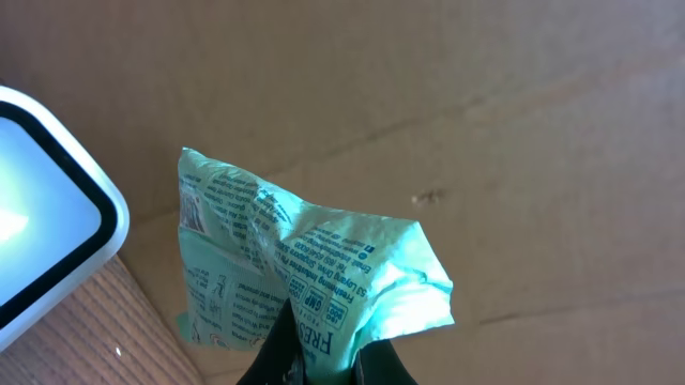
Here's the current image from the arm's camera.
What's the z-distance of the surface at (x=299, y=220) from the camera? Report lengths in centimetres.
9.3 centimetres
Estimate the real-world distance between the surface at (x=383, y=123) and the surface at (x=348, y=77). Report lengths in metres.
0.033 metres
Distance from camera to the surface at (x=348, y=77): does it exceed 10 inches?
No
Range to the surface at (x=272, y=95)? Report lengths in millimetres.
210 millimetres
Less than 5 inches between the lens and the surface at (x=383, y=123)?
No
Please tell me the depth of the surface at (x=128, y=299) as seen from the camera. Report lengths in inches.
9.9 inches
